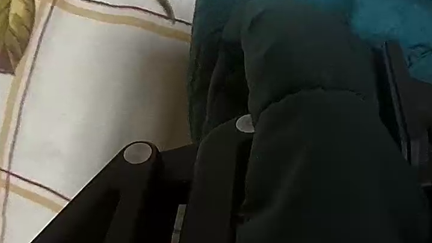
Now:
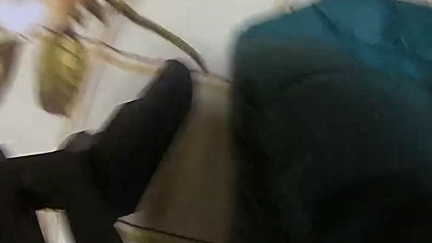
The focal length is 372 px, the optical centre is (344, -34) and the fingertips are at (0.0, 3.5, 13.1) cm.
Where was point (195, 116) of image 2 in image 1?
[154, 71]
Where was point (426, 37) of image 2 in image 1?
out of view
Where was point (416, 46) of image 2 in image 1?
out of view
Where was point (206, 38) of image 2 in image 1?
out of view
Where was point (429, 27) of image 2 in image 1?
out of view
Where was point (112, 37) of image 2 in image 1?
out of view
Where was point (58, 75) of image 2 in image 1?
[6, 26]
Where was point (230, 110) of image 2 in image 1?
[189, 63]
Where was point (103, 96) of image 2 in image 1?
[49, 48]
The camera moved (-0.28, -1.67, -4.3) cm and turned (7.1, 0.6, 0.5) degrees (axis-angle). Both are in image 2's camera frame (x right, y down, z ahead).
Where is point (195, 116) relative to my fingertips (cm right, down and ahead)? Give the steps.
In image 1: (154, 71)
Lens distortion: significant, but it mostly cancels in the depth
Corrected for the turn = (154, 71) rotated by (-7.1, -0.6, -0.5) degrees = (142, 125)
Disparity in x = 142 − 195 = -53 px
Pixels from centre = 142 − 344 = -202 px
Depth = (focal length × move right − pixels from centre × move ahead) / disparity = (372 × (-0.28) − (-202) × (-4.3)) / (-53) = (-104.16 − 868.6) / (-53) = -972.76 / (-53) = 18.4 cm
Right of the camera ≈ -8.4 cm
Down from the camera ≈ 8.3 cm
Offset = (right, down, depth) − fingertips = (-8.4, 8.3, 18.4) − (0.0, 3.5, 13.1) = (-8.4, 4.8, 5.3) cm
Would closing now pinch that exact spot? no
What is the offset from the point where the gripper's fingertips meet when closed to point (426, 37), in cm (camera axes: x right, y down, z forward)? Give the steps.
In image 1: out of view, so can't triangulate
Estimated depth ≈ 22.1 cm
Right of the camera ≈ 5.0 cm
Down from the camera ≈ 4.3 cm
Offset = (right, down, depth) − fingertips = (5.0, 4.3, 22.1) − (0.0, 3.5, 13.1) = (5.0, 0.8, 9.0) cm
Would closing now pinch that exact spot? no
